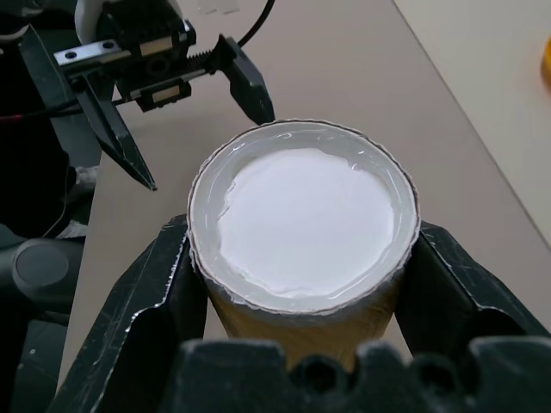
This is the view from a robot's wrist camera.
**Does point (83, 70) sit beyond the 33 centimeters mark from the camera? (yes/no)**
no

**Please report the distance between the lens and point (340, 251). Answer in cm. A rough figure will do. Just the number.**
7

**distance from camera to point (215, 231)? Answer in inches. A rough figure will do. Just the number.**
3

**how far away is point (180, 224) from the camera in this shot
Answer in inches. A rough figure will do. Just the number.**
3

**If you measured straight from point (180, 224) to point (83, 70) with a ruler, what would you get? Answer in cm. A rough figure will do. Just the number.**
15

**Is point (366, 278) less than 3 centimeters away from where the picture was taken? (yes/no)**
no

